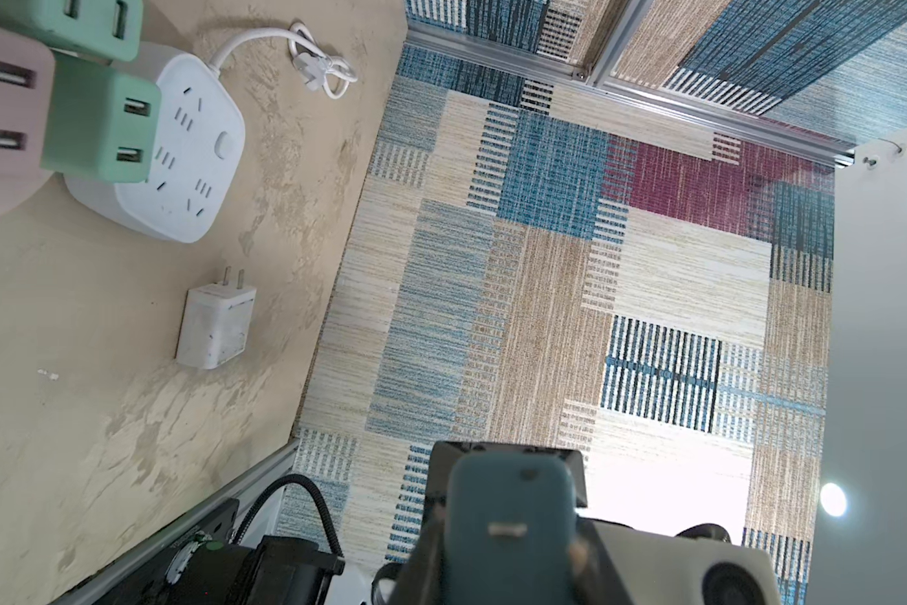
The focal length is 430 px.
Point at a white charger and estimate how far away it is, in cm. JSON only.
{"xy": [214, 328], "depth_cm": 35.0}
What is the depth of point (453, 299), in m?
0.793
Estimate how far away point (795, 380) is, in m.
0.831
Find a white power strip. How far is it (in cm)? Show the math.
Pixel: (182, 151)
Opposite edges: (124, 225), (209, 69)
Span in the image = √((209 − 124)² + (225 − 69)²) = 178 px
True span ≈ 10.1 cm
Depth = focal length × true span / span in the image = 430 × 10.1 / 178 = 24.4 cm
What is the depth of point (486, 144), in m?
0.851
